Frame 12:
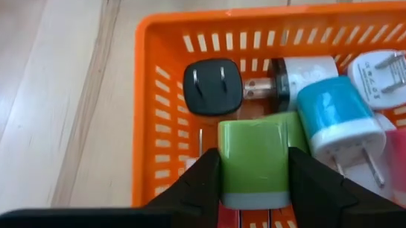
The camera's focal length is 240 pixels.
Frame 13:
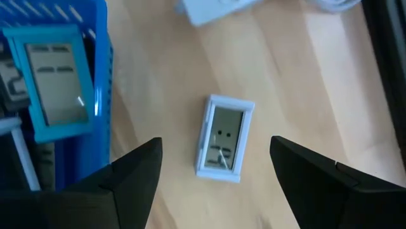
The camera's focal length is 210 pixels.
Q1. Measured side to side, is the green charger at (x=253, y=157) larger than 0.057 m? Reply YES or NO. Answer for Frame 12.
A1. NO

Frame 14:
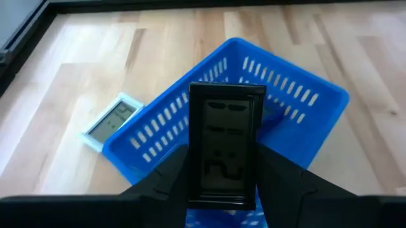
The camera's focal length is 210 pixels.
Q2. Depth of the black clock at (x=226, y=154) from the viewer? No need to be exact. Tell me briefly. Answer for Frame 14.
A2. I'd estimate 0.09 m.

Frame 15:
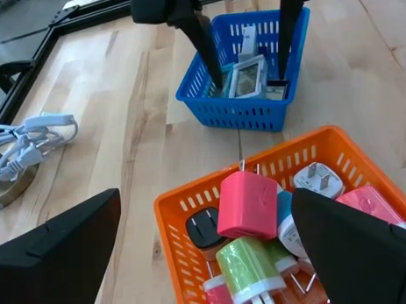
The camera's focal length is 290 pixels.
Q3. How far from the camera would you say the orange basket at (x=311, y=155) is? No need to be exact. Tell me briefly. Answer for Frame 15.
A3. The camera is 0.22 m from the orange basket at (x=311, y=155).

